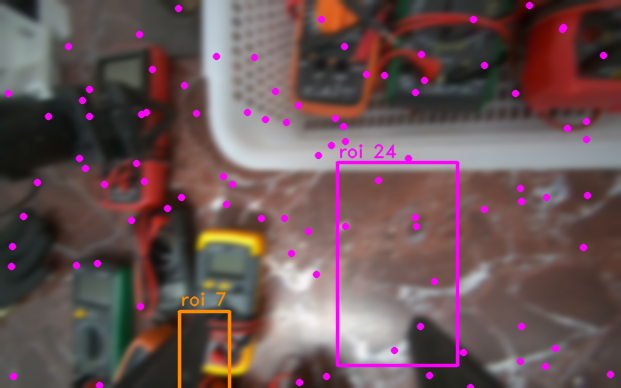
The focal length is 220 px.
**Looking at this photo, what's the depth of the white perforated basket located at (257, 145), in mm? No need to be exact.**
169 mm.

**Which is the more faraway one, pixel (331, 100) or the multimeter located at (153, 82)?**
The multimeter located at (153, 82).

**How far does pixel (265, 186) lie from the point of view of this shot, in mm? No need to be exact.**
267 mm.

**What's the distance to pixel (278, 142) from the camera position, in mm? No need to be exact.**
203 mm.

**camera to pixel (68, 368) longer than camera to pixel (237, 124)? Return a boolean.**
True

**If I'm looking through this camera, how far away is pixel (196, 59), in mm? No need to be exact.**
285 mm.

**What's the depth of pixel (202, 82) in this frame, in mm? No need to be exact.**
284 mm.

